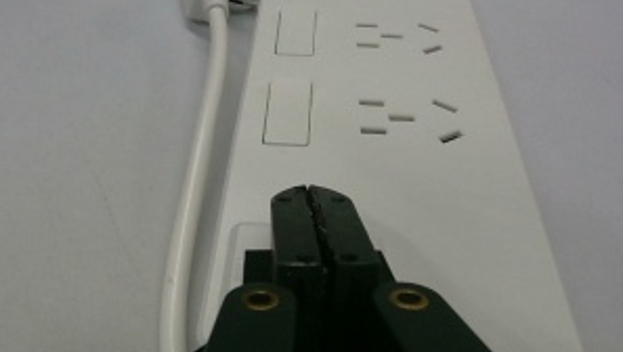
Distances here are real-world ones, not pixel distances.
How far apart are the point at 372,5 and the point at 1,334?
0.172 meters

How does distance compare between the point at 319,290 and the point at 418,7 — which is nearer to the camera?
the point at 319,290

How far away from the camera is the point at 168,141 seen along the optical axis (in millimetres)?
168

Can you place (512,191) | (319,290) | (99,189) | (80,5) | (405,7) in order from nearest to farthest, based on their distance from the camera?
(319,290)
(512,191)
(99,189)
(405,7)
(80,5)

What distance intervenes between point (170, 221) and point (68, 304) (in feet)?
0.129

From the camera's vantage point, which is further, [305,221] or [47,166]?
[47,166]

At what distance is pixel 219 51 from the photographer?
0.172 m

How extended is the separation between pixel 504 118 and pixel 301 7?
3.44 inches

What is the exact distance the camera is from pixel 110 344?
11.8cm

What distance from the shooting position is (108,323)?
121mm

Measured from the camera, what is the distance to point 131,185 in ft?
0.502

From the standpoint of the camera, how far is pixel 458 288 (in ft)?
0.361

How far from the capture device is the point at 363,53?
0.167m

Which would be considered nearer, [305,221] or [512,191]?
[305,221]

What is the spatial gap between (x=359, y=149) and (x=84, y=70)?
0.131m

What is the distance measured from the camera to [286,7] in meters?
0.183

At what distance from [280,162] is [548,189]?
9.6 cm

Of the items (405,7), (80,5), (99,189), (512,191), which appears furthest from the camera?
(80,5)

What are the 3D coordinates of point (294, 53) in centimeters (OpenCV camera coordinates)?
(-0.6, -4.3, 16.4)

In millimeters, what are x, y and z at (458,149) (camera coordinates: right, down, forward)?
(43, -8, 139)

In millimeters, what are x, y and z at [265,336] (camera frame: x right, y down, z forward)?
(-6, 22, 60)

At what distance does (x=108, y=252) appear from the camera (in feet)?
0.445

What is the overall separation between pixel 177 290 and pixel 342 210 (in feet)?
0.190
